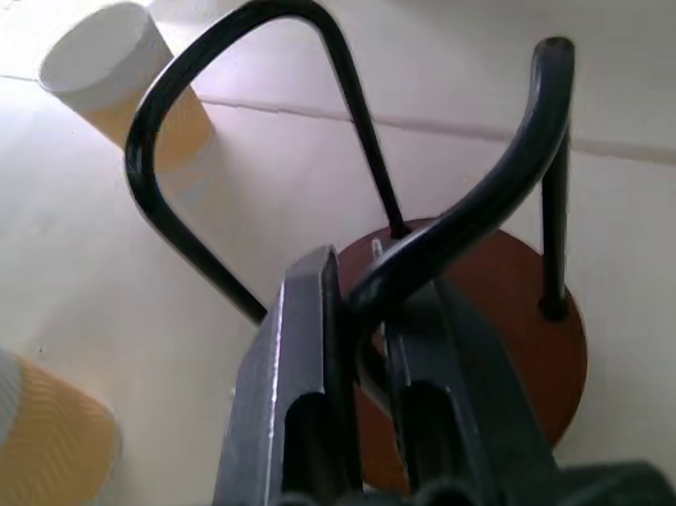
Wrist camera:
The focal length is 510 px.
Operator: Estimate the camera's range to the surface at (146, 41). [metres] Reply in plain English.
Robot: About 0.265 m from the camera.
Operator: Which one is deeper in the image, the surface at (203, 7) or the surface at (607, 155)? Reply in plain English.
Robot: That would be the surface at (203, 7).
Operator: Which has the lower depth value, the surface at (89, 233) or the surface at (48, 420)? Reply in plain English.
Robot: The surface at (48, 420) sits closer.
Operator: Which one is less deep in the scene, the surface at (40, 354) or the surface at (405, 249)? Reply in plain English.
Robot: The surface at (405, 249) sits closer.
